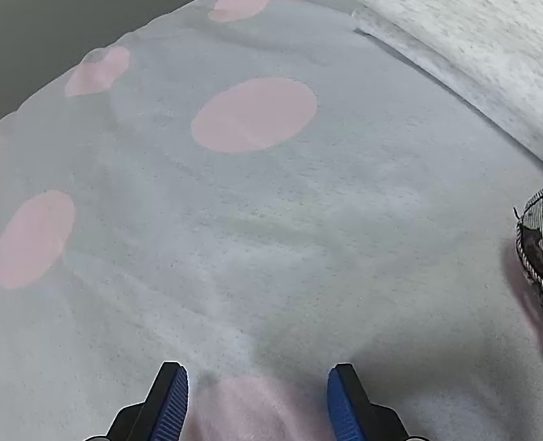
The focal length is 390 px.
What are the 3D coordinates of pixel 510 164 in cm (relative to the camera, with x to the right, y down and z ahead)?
(11.5, -3.0, 16.3)

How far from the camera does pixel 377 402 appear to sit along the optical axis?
123 mm

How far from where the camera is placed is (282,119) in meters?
0.212

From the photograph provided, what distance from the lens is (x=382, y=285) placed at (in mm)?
147

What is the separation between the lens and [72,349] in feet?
0.544

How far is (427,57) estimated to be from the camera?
0.197 meters

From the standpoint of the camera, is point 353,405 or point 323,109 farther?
point 323,109

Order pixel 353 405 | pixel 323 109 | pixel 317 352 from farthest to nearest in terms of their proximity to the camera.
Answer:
pixel 323 109 > pixel 317 352 > pixel 353 405

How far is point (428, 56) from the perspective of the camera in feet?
0.641

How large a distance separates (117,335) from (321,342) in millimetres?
93

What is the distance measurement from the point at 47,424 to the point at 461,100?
270 millimetres

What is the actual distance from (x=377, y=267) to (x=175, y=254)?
0.093 metres

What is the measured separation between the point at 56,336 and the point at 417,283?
173 millimetres

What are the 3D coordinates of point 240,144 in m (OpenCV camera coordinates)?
(-0.017, -0.041, 0.209)

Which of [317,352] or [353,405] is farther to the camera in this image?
[317,352]

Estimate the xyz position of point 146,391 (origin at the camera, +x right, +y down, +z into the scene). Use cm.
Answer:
(-5.2, 7.1, 14.6)

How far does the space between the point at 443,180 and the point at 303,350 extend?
0.099 m

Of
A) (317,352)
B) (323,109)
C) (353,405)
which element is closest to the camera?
(353,405)

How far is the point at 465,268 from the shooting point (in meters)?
0.143

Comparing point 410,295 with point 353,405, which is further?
point 410,295

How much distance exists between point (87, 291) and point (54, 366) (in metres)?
0.043

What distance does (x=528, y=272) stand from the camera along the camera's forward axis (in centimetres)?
12.0

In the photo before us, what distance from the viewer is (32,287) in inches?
7.71
